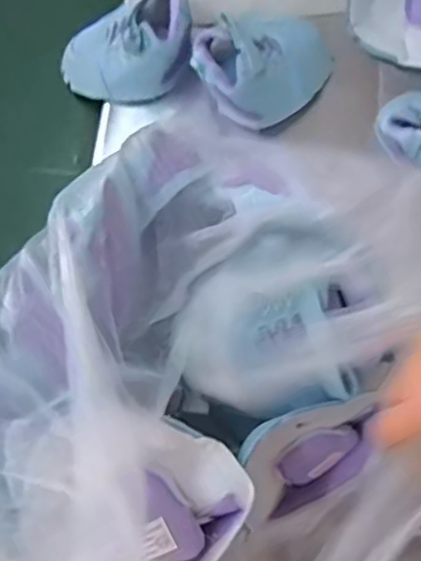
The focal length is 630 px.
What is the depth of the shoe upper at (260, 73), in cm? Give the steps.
Edges: (189, 63), (332, 62)
Actual span ≈ 15.9 cm
Span in pixels = √((332 − 189)² + (63 − 62)²) = 143 px
Depth = focal length × actual span ÷ span in pixels = 630 × 15.9 ÷ 143 = 70.0 cm
